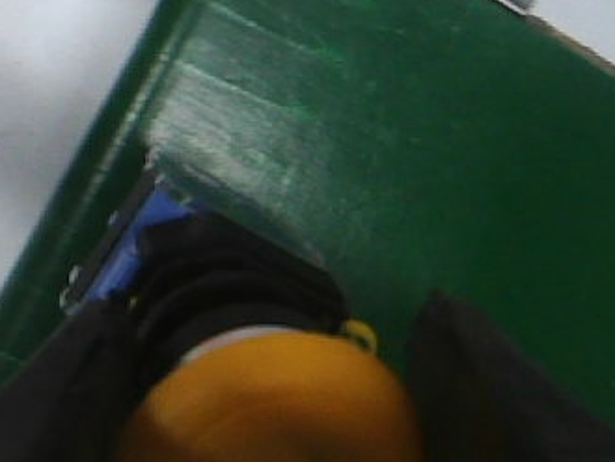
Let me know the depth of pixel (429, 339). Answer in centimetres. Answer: approx. 12.0 cm
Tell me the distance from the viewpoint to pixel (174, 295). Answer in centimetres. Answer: approx. 13.2 cm
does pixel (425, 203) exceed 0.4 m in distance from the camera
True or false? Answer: false
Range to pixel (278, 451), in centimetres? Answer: approx. 10.8 cm
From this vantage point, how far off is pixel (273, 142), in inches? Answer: approx. 8.3 in
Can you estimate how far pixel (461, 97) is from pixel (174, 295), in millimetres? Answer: approx. 114 mm
